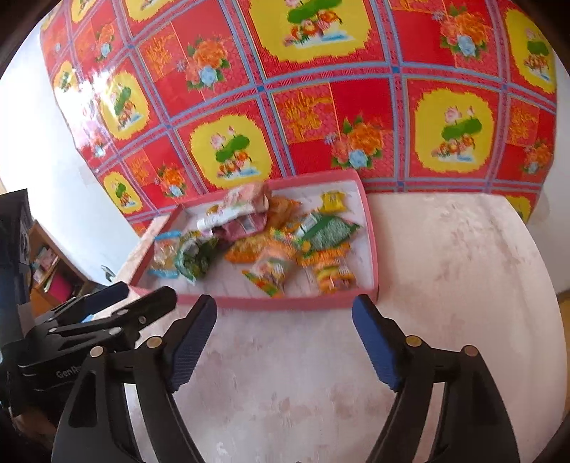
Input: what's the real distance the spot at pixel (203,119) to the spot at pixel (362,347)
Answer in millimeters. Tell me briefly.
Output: roughly 300 mm
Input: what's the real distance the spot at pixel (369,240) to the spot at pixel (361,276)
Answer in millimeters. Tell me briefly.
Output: roughly 36 mm
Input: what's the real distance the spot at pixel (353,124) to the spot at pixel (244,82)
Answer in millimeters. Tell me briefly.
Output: roughly 131 mm
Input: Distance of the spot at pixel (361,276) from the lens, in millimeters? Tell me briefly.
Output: Around 179 mm.
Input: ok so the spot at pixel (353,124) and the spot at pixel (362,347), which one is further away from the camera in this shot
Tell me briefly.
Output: Probably the spot at pixel (353,124).
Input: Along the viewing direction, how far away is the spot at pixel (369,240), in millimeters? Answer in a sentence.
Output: The spot at pixel (369,240) sits about 191 mm away.
